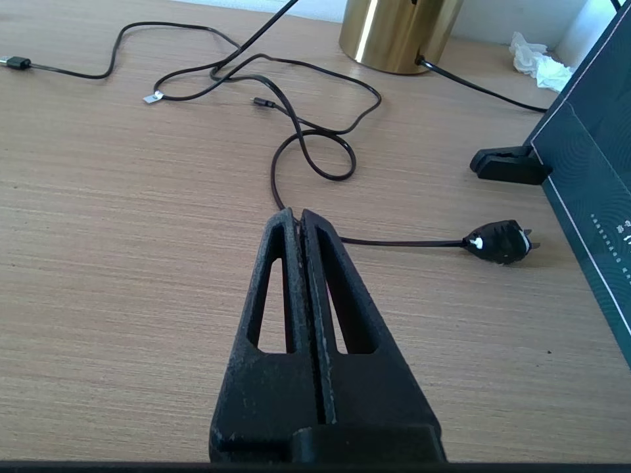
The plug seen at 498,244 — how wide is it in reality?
approximately 4.1 centimeters
